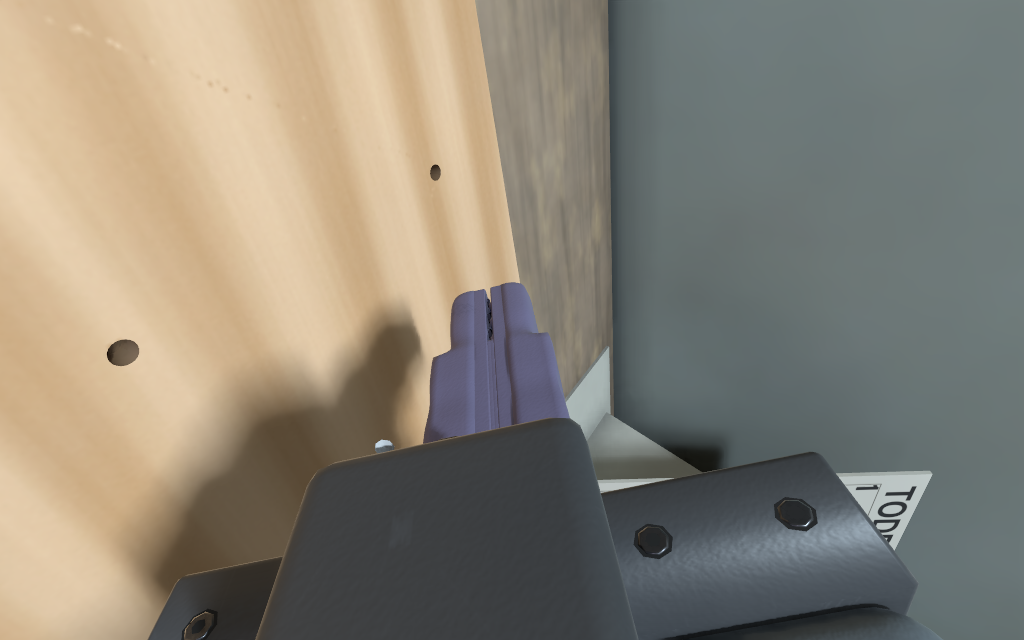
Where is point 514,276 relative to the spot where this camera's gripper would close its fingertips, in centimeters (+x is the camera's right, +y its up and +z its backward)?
(0.6, 2.8, -15.3)

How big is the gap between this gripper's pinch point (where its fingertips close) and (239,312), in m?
0.089

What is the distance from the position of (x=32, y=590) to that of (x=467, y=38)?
24.9cm

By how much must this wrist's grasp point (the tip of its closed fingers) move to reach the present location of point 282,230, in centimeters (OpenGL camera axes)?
(-7.6, 3.3, -2.0)

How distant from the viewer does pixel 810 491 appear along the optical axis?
0.214 ft

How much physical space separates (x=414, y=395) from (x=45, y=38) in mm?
183

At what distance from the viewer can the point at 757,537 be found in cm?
6.2

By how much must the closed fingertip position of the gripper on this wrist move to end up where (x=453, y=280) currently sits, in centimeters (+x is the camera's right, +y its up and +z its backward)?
(-2.6, 2.2, -10.5)

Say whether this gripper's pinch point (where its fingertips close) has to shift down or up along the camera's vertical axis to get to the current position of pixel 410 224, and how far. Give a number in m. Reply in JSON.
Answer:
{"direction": "up", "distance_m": 0.044}

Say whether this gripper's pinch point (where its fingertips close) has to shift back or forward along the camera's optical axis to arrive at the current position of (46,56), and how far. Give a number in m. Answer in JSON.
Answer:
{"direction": "back", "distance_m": 0.039}

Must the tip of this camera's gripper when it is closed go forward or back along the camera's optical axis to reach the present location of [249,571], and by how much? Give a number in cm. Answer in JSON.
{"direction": "back", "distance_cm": 8.4}

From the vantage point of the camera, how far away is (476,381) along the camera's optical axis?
0.377 ft

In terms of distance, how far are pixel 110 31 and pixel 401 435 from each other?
0.188m

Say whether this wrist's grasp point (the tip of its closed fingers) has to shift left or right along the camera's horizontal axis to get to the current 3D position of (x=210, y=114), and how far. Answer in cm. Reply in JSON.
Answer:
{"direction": "left", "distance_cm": 8.5}

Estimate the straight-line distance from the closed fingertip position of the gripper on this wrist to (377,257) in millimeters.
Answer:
84

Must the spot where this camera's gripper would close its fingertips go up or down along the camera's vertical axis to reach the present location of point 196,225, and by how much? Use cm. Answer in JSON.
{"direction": "up", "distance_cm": 3.0}

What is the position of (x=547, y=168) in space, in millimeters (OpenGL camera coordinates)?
(24, 104, -349)

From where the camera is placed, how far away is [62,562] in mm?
145

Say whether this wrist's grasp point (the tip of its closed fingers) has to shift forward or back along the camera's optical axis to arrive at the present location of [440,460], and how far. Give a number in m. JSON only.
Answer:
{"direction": "back", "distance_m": 0.104}

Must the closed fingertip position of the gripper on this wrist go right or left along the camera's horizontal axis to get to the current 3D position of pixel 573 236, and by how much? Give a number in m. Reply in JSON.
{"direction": "right", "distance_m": 0.053}
